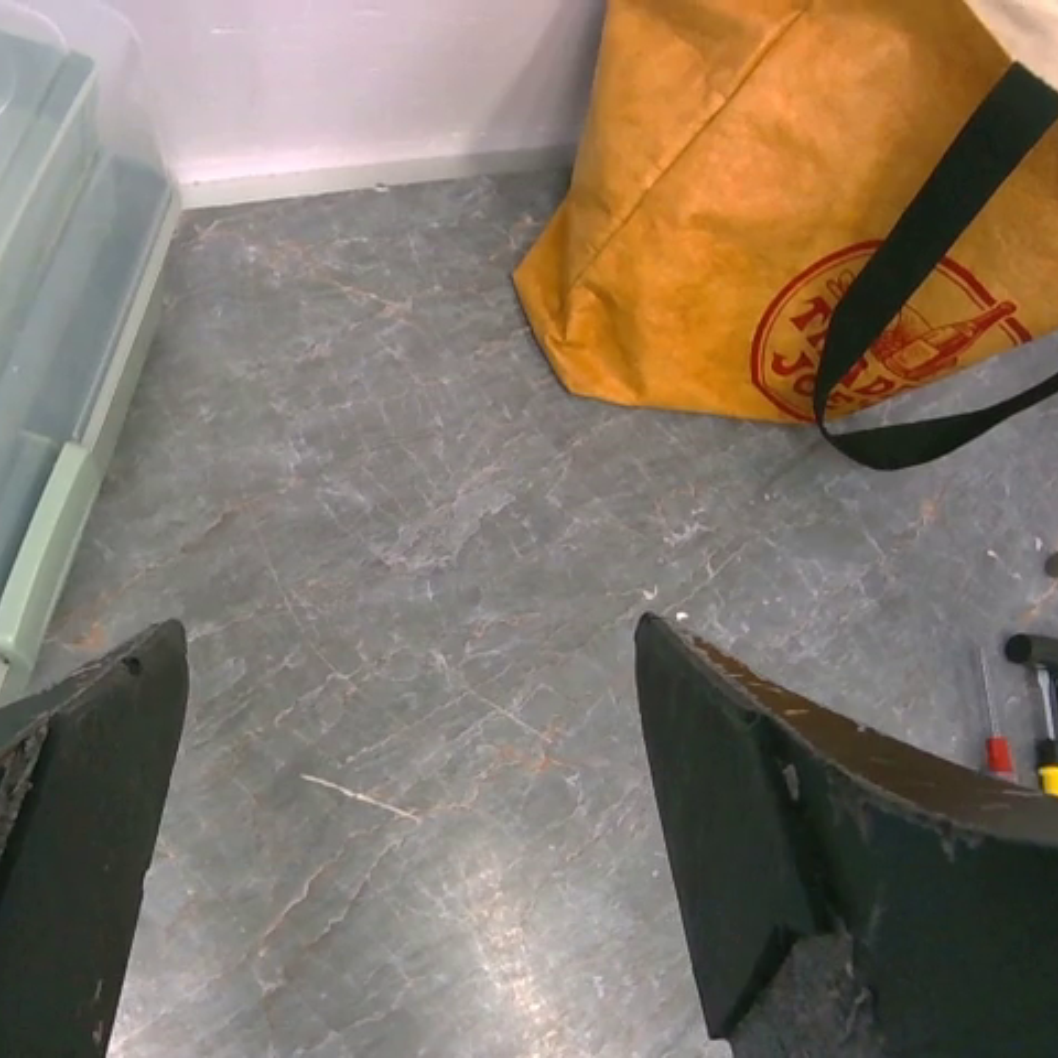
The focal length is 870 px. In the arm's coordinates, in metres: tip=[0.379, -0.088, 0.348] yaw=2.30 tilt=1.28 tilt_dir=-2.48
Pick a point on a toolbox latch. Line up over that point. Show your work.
Toolbox latch: pixel (45, 552)
Spot straight below the gripper: (280, 816)
Error right in the picture ≈ -0.105 m
Error up in the picture ≈ 0.085 m
Picture right, in the arm's axes = (cos(yaw), sin(yaw)) = (cos(2.30), sin(2.30)) = (-0.666, 0.746)
Picture up, in the arm's axes = (-sin(yaw), cos(yaw)) = (-0.746, -0.666)
Move = error right × picture right + error up × picture up = -0.105 × (-0.666, 0.746) + 0.085 × (-0.746, -0.666) = (0.007, -0.135) m
Target = tip + move = (0.379, -0.088) + (0.007, -0.135) = (0.386, -0.223) m
Distance to move = √(0.007² + (-0.135)²) = 0.135 m
Lined up before moving (within 0.02 m)? 0.135 ≥ 0.02, so no
